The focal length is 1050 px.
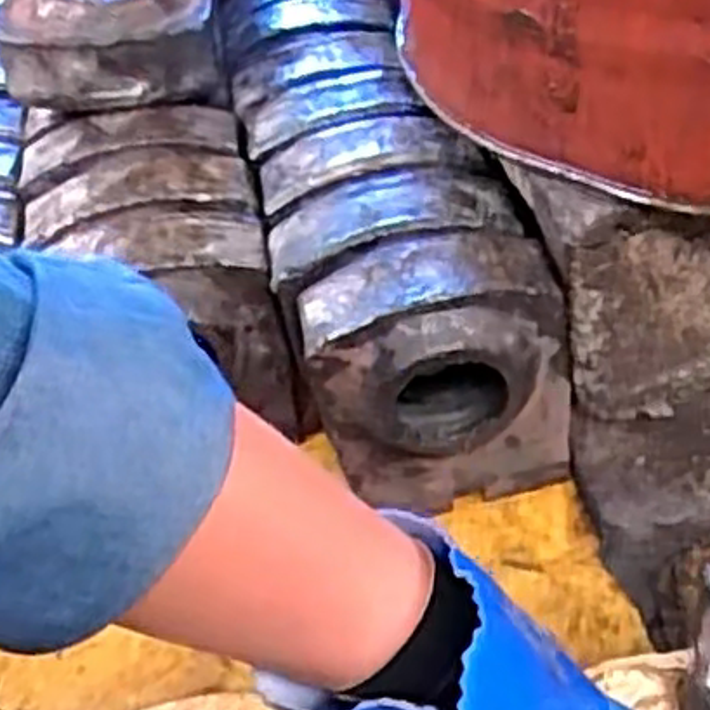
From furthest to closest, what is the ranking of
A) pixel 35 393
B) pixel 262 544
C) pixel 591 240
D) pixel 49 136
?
pixel 49 136
pixel 591 240
pixel 262 544
pixel 35 393

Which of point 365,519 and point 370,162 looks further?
point 370,162

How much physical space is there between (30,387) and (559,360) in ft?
1.40

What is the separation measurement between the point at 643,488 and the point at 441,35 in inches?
12.39

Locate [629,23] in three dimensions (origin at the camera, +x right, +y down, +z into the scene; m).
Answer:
(0.139, -0.170, 0.506)

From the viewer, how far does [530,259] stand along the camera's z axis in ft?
2.06

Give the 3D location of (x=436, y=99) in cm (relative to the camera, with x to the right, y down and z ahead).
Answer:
(5.4, -16.9, 67.8)

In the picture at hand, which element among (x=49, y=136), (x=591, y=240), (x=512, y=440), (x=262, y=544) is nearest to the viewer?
(x=262, y=544)

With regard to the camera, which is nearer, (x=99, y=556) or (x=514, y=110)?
(x=99, y=556)

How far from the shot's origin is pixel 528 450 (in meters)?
0.69

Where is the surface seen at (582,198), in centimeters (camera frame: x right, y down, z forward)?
(13.4, -9.2, 59.7)

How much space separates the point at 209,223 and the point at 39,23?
0.780ft

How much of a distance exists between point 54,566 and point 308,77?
1.961 ft

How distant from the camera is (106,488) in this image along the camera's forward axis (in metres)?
0.28

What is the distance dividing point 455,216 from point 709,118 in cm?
18.5

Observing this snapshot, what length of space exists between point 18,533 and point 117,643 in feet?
1.45

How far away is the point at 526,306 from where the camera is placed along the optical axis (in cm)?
60.4

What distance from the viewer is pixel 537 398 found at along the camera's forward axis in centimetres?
65.9

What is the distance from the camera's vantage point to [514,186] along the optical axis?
69.0 centimetres

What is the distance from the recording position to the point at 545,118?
0.59 meters

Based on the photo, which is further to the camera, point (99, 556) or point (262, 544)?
point (262, 544)

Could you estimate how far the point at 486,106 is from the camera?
0.63 meters

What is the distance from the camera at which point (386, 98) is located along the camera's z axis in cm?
76.2
